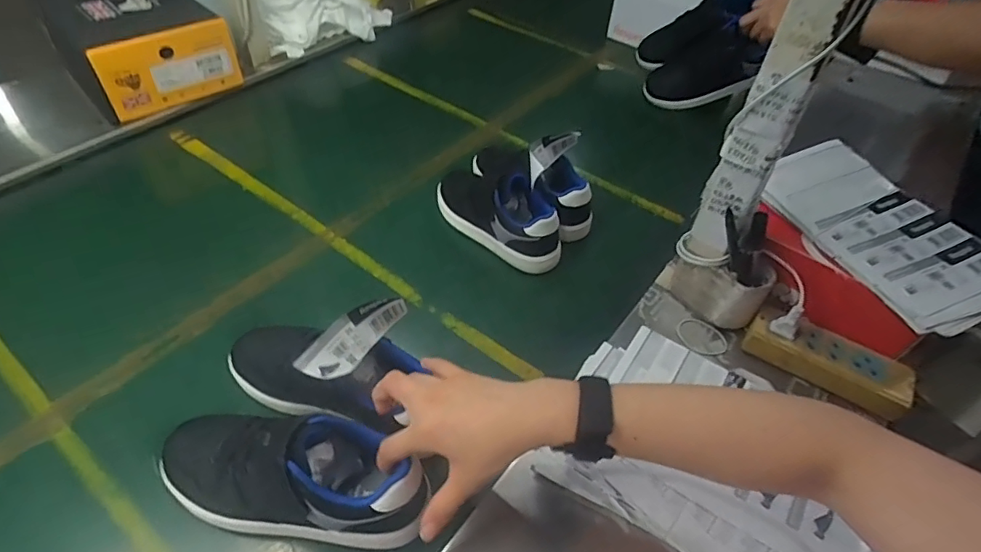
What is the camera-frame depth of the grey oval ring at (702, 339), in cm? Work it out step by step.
Edge pixels: (676, 325), (727, 350)
True size across the line of sight ≈ 6.4 cm
Size in pixels = √((727 - 676)² + (350 - 325)²) = 57 px
Focal length ≈ 540 px
Depth = focal length × true size / size in pixels = 540 × 6.4 / 57 = 60.6 cm
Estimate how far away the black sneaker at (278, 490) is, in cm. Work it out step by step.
Edge pixels: (160, 458), (431, 492)
True size across the line of sight ≈ 22.7 cm
Size in pixels = √((431 - 160)² + (492 - 458)²) = 273 px
Depth = focal length × true size / size in pixels = 540 × 22.7 / 273 = 44.9 cm
